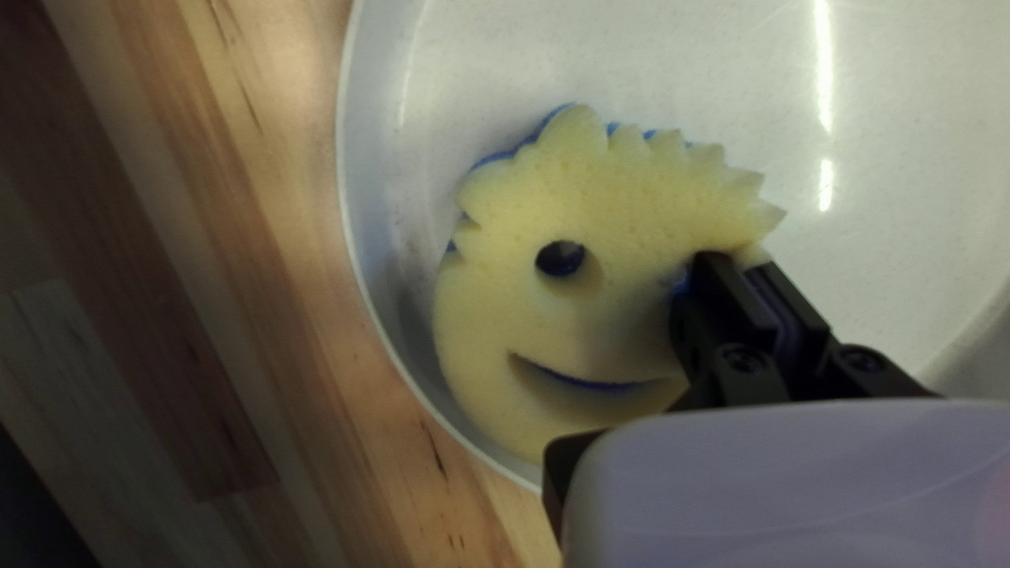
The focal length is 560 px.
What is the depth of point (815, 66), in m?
0.17
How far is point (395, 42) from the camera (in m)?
0.16
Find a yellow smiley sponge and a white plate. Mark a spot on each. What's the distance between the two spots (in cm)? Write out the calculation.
Yellow smiley sponge: pixel (594, 210), depth ≈ 14.2 cm
White plate: pixel (847, 91), depth ≈ 17.4 cm
Offset across the image ≈ 9.4 cm
Depth offset = 17.4 - 14.2 = 3.2 cm
Total distance = √(offset across the image² + depth offset²) = √(9.4² + 3.2²) = 9.9 cm
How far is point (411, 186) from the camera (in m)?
0.17
